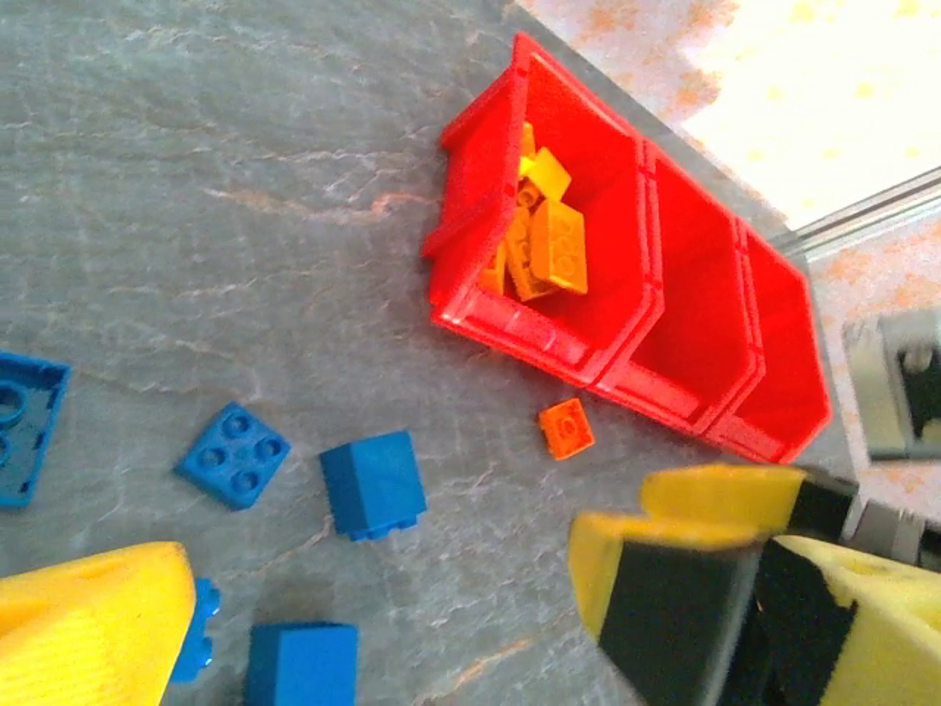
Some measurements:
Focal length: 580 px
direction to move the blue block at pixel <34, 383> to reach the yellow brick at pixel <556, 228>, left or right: right
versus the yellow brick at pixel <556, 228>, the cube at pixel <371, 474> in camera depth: closer
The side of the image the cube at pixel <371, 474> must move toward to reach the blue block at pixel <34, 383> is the left.
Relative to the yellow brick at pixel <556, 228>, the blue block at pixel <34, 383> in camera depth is closer.
